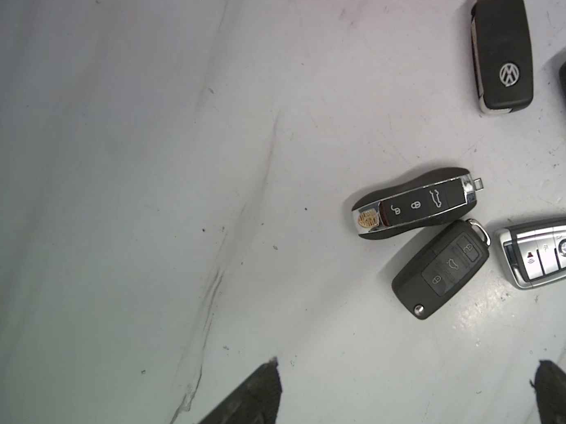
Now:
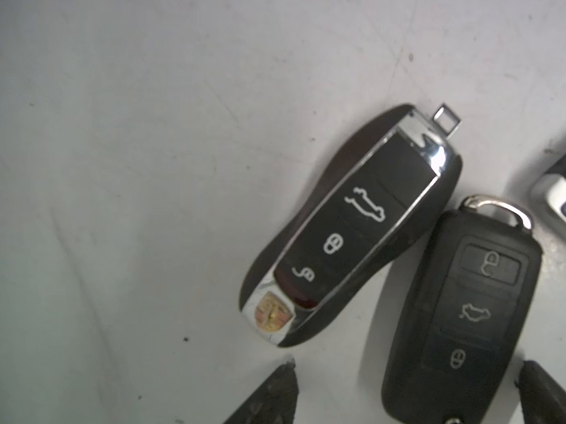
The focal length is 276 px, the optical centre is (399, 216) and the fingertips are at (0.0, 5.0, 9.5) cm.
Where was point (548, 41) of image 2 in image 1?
[529, 177]
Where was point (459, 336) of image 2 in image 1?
[441, 271]
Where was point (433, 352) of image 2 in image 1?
[428, 272]
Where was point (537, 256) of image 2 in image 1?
[486, 256]
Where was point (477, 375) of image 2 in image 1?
[440, 292]
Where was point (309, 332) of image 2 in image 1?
[379, 236]
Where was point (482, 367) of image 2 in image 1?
[444, 290]
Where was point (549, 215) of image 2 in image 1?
[497, 244]
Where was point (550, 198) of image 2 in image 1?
[501, 237]
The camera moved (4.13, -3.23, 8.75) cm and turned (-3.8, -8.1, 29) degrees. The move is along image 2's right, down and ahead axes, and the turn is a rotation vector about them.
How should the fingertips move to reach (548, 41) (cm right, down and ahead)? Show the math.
Same point in image 1: (529, 177)
Lens distortion: small, but non-square pixels can throw off triangulation
Depth ≈ 8.0 cm
Right of the camera ≈ 4.3 cm
Down from the camera ≈ -4.8 cm
From the fingertips = (right, down, depth) - fingertips = (4.3, -4.8, 8.0) - (0.0, 5.0, 9.5) = (4.3, -9.8, -1.5) cm
If I closed now, would that point be between the fingertips? no
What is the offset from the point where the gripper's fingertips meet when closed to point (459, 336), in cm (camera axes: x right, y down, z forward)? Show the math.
Same point in image 1: (441, 271)
Lens distortion: small
With the camera's turn undone = (441, 271) rotated by (3.8, 8.1, -29) degrees = (498, 217)
Parallax in y = 217 - 336 = -119 px
Pixels from centre = 217 - 216 = 1 px
Depth = (focal length * move down - pixels from centre * move ahead) / parallax = (276 * (-3.23) - 1 * 8.75) / (-119) = (-891.48 - 8.75) / (-119) = -900.23 / (-119) = 7.6 cm
Right of the camera ≈ 1.6 cm
Down from the camera ≈ 3.1 cm
From the fingertips = (right, down, depth) - fingertips = (1.6, 3.1, 7.6) - (0.0, 5.0, 9.5) = (1.6, -1.9, -1.9) cm
If I closed now, would that point be between the fingertips? no
